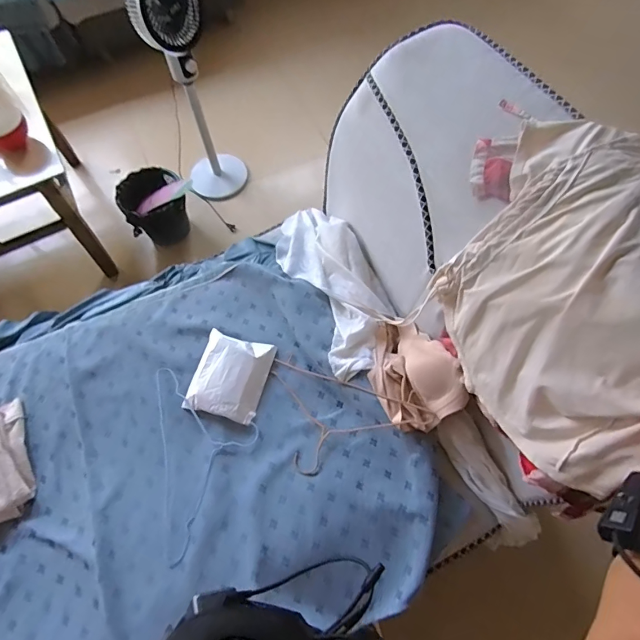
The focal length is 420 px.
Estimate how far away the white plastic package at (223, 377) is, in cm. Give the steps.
Edge pixels: (241, 340), (216, 415)
Physical size ≈ 18.3 cm
Size in the image = √((241 − 216)² + (415 − 340)²) = 79 px
Depth = focal length × physical size / size in the image = 420 × 18.3 / 79 = 97.3 cm
